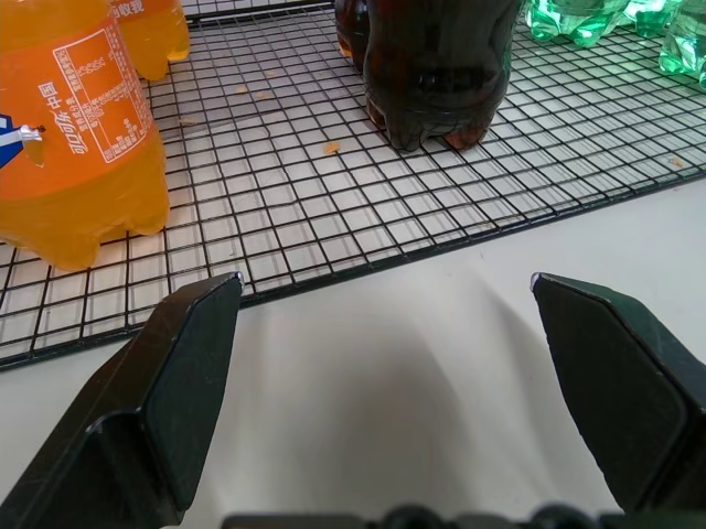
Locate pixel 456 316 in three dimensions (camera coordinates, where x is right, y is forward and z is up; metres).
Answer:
(0.034, 0.143, -0.017)

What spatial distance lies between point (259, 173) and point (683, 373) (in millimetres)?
168

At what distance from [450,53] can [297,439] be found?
0.140 m

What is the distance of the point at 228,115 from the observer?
23.1 cm

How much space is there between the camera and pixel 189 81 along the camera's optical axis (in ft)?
0.848

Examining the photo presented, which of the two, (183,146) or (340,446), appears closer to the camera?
(340,446)

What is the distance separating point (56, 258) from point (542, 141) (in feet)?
0.702

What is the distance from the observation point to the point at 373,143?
210 millimetres

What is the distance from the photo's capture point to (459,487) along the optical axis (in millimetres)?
107

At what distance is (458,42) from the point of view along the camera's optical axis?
15.5 centimetres

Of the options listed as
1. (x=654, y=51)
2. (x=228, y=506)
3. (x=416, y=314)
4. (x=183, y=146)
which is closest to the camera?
(x=228, y=506)

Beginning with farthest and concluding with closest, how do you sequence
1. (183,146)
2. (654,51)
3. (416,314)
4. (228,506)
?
(654,51), (183,146), (416,314), (228,506)

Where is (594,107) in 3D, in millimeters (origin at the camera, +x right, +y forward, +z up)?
(135, 241, 89)

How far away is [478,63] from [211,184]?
4.66 inches

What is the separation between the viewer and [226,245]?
16.2 cm

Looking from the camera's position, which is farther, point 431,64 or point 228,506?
point 431,64

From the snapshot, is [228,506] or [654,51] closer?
[228,506]

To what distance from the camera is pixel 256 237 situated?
0.542 feet

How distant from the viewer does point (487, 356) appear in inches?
5.26

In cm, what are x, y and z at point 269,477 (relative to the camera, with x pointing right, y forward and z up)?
(-2.1, 10.8, -5.3)

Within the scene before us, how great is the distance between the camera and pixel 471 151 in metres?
0.208

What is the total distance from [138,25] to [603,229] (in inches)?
9.63

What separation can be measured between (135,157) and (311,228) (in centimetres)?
6.5
